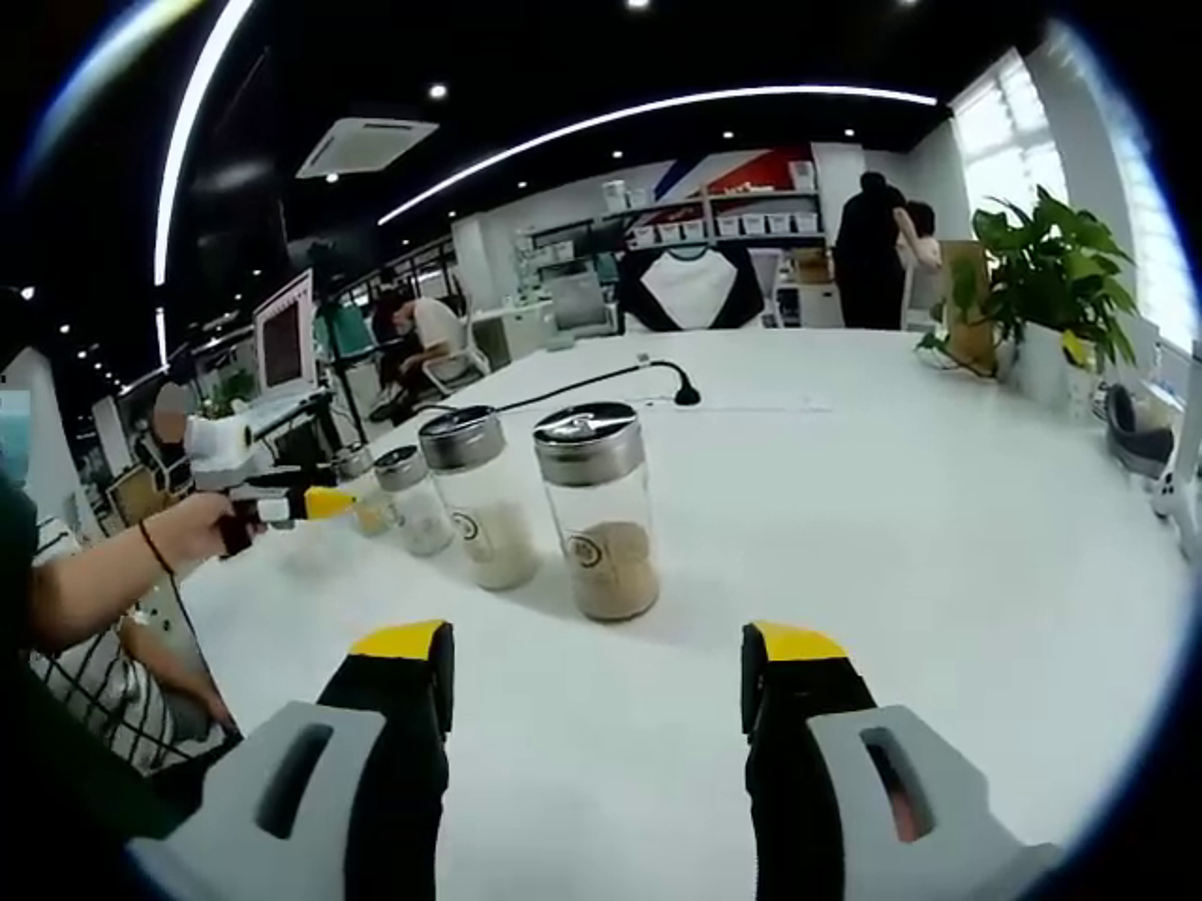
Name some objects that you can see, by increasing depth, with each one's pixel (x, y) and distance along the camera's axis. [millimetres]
1. computer monitor: [284, 325]; 618 mm
2. office chair: [767, 261]; 1798 mm
3. brown cardboard box: [810, 265]; 2267 mm
4. office chair: [479, 366]; 2313 mm
5. white storage bin: [806, 222]; 3568 mm
6. white storage bin: [778, 224]; 3736 mm
7. white storage bin: [727, 226]; 4037 mm
8. white storage bin: [692, 229]; 4337 mm

